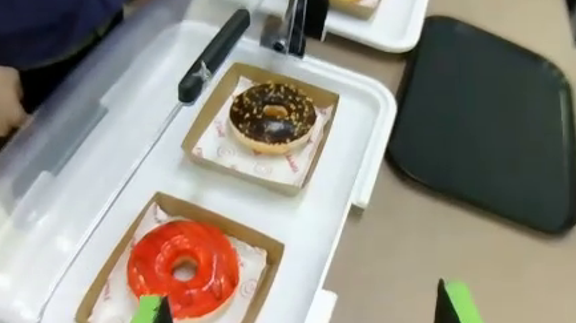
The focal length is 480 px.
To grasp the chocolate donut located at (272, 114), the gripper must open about 9.2cm.
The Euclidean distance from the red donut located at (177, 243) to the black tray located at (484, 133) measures 40.9cm.
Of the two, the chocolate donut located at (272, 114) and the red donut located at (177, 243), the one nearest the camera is the red donut.
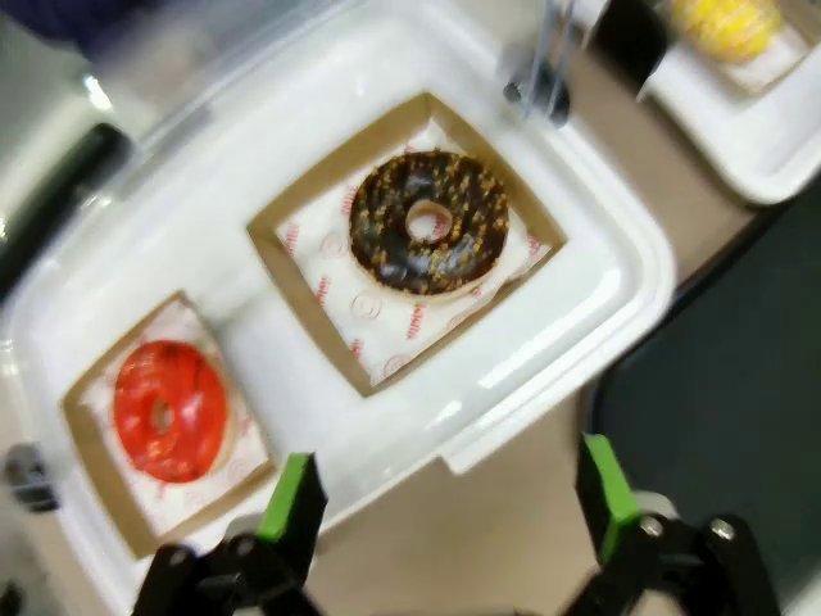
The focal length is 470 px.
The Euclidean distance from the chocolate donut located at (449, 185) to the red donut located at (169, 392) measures 20.4cm.
